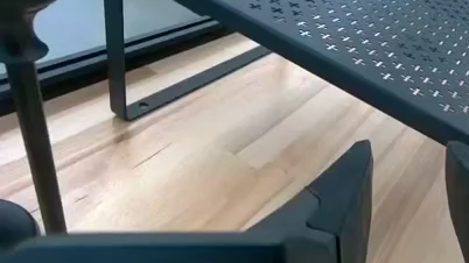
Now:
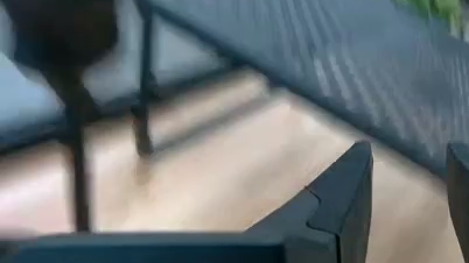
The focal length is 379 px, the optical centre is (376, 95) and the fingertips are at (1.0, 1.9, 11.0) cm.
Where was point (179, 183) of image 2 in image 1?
[159, 146]
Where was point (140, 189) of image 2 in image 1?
[117, 153]
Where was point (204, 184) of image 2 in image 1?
[187, 146]
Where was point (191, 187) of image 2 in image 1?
[173, 150]
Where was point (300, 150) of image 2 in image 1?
[291, 109]
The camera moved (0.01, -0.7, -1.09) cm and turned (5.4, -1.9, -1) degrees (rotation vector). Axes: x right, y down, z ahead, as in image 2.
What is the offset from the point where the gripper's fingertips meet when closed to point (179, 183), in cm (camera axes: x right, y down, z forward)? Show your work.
Same point in image 1: (159, 146)
Lens distortion: small
With the camera's turn undone = (159, 146) rotated by (-5.4, 1.9, 1) degrees = (171, 178)
Disparity in x = 171 - 179 = -8 px, too small to triangulate
Depth by eye ≈ 28.5 cm
Right of the camera ≈ -15.0 cm
Down from the camera ≈ 6.7 cm
Offset = (right, down, depth) - fingertips = (-15.0, 6.7, 28.5) - (1.0, 1.9, 11.0) = (-16.0, 4.8, 17.5) cm
Would the fingertips close on that exact spot? no
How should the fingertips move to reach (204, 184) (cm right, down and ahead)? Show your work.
Same point in image 1: (187, 146)
Lens distortion: small
With the camera's turn undone = (187, 146) rotated by (-5.4, 1.9, 1) degrees = (198, 179)
Disparity in x = 198 - 204 = -6 px, too small to triangulate
Depth by eye ≈ 29.2 cm
Right of the camera = (x - centre x) × depth / focal length = (204 - 376) × 29.2 / 379 = -13.3 cm
Down from the camera = (y - centre y) × depth / focal length = (184 - 95) × 29.2 / 379 = 6.9 cm
Offset = (right, down, depth) - fingertips = (-13.3, 6.9, 29.2) - (1.0, 1.9, 11.0) = (-14.3, 5.0, 18.2) cm
Would the fingertips close on that exact spot? no
